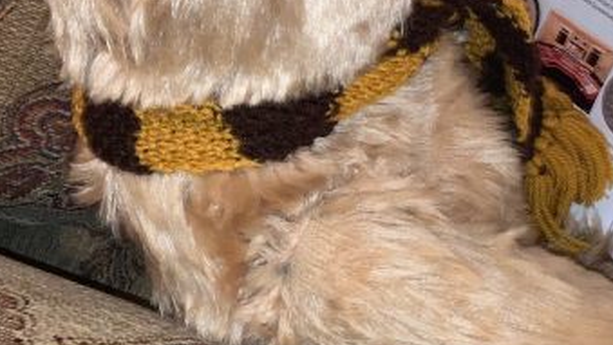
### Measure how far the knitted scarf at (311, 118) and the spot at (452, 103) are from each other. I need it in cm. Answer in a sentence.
It's about 10.0 cm.

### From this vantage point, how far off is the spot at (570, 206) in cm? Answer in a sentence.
I'd say 82.1 cm.

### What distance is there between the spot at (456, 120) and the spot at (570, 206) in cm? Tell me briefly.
Estimated: 8.3 cm.

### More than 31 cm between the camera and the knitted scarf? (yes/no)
Yes.

